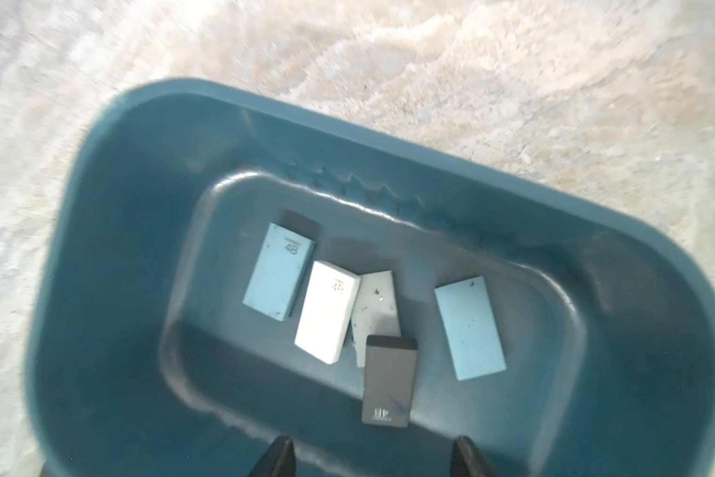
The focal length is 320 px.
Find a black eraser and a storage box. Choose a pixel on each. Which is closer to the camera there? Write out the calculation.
Black eraser: pixel (390, 379), depth ≈ 15.6 cm
Storage box: pixel (138, 137), depth ≈ 13.3 cm
Comparison: 13.3 < 15.6
Answer: storage box
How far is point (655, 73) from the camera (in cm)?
15.7
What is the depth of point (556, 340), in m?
0.16
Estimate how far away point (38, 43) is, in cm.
20.2
